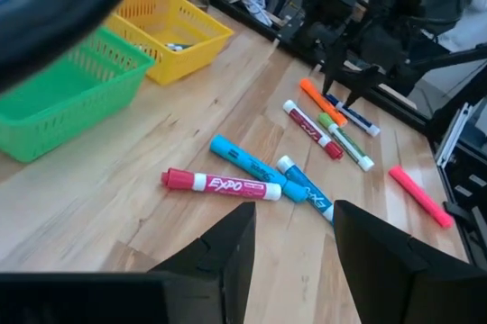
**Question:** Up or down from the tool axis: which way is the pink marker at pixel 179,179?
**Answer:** To aim directly at the pink marker at pixel 179,179, the end effector must shift, in its own frame, down.

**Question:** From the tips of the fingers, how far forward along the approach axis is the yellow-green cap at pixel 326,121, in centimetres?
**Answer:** That'd be 38.2 centimetres.

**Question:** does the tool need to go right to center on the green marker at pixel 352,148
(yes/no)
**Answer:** Yes

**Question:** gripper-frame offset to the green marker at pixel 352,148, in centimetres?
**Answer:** In the end effector's own frame, reaching the green marker at pixel 352,148 takes a move of 11.6 centimetres to the right, 7.6 centimetres down and 34.1 centimetres forward.

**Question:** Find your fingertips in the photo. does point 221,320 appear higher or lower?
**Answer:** Point 221,320 is lower in the photo.

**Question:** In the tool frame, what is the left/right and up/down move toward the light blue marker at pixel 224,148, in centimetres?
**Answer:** To center the light blue marker at pixel 224,148 on the tool axis, the gripper moves 6.2 centimetres to the left and 3.7 centimetres down.

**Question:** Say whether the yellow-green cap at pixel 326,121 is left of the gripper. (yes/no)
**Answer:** No

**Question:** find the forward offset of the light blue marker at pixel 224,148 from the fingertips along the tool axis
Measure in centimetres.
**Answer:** Roughly 21.1 centimetres.

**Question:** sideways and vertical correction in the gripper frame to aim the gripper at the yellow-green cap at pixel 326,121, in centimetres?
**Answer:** The sideways and vertical offset from the gripper's axis to the yellow-green cap at pixel 326,121 is 8.0 centimetres to the right and 4.1 centimetres down.

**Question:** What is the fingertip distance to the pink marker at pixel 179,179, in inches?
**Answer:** It measures 7.2 inches.

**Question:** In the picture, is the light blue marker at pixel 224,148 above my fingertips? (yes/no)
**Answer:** Yes.

